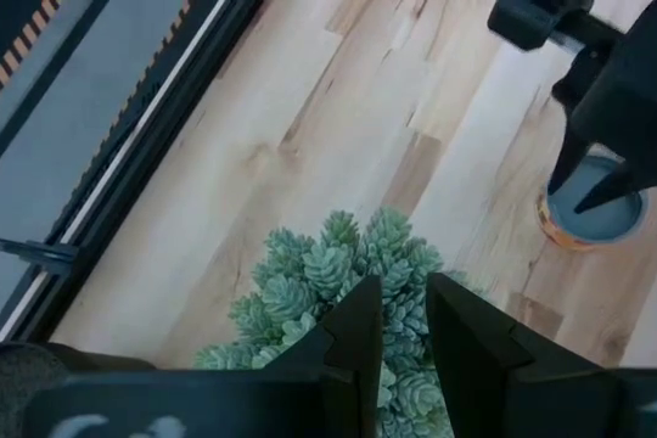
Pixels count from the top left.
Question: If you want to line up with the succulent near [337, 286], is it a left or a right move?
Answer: left

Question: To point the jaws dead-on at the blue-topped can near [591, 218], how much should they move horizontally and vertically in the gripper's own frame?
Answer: 14.1 centimetres to the right / 3.2 centimetres down

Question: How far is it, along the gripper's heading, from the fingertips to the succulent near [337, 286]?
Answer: 6.2 centimetres

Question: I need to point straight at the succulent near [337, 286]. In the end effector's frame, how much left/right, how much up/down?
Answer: 2.3 centimetres to the left / 3.3 centimetres down

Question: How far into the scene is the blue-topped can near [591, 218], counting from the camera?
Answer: 26.4 centimetres

